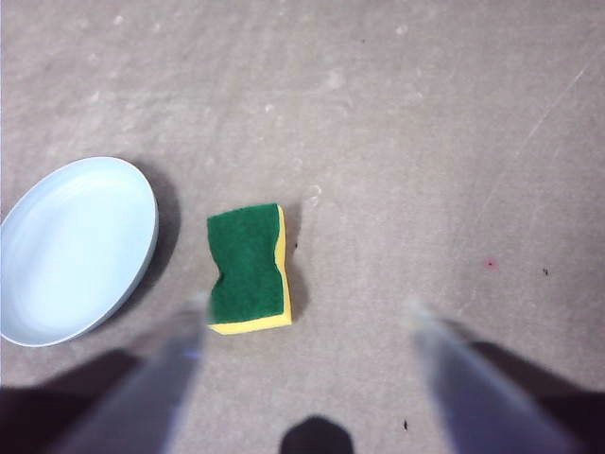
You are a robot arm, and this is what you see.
In which direction and by how much should the end effector translate sideways to align with the plate at (78, 236) (cm)? Format: JSON Positive means right. -> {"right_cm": -24.2}
In this image, is the sponge at (247, 236) less than 10 cm from the tips of the fingers? Format: JSON -> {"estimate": false}
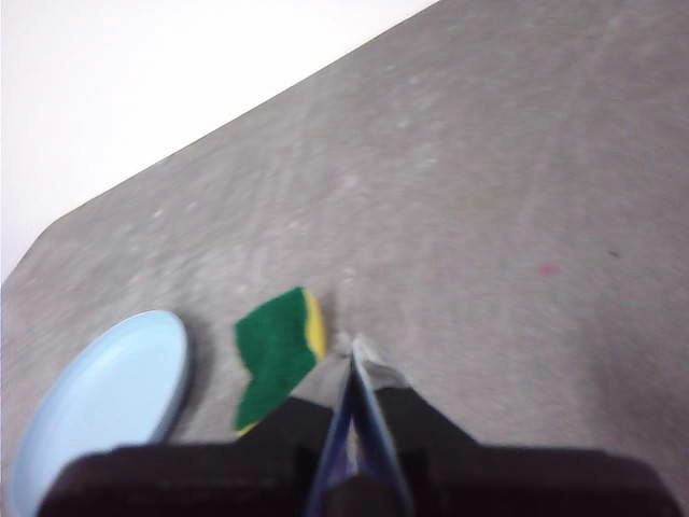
In which direction and by how much should the end effector translate sideways to align with the green sponge at (281, 336) (cm)? Format: JSON Count right as positive. -> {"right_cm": -5.0}
